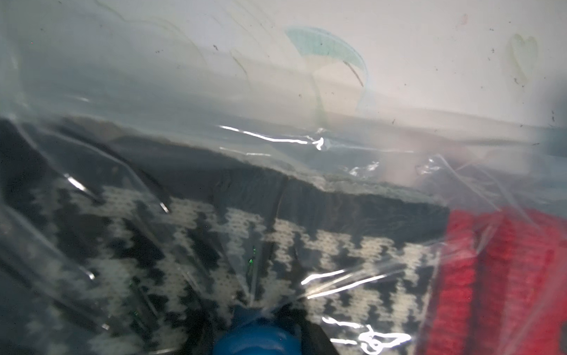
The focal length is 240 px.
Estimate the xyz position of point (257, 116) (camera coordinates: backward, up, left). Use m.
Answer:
(-0.123, 0.029, 0.014)

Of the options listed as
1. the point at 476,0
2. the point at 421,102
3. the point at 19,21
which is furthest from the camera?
the point at 476,0

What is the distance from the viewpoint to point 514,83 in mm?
206

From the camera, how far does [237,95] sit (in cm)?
11.9

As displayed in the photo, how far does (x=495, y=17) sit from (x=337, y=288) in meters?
0.228

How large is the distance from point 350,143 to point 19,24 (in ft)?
0.524

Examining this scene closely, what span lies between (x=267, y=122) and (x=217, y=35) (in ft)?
0.153

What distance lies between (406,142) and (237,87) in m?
0.111

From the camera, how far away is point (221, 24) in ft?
0.385

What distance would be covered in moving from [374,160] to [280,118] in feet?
0.210

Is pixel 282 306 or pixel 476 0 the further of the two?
pixel 476 0

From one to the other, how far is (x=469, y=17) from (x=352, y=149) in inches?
5.42

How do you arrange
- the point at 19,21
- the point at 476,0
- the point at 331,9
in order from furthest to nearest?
1. the point at 476,0
2. the point at 331,9
3. the point at 19,21

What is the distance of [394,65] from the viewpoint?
16.0 cm

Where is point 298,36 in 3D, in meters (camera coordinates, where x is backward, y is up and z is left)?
(-0.134, 0.072, -0.007)

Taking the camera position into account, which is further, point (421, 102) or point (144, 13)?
point (421, 102)

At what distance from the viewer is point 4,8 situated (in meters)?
0.084

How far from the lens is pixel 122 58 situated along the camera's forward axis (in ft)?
0.326

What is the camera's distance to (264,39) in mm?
126

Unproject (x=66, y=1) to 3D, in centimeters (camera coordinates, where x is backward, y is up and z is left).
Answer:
(-9.2, 6.9, 9.1)

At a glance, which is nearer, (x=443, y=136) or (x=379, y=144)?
(x=379, y=144)

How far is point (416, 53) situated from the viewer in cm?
16.7

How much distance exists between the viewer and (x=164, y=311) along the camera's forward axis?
9.0cm
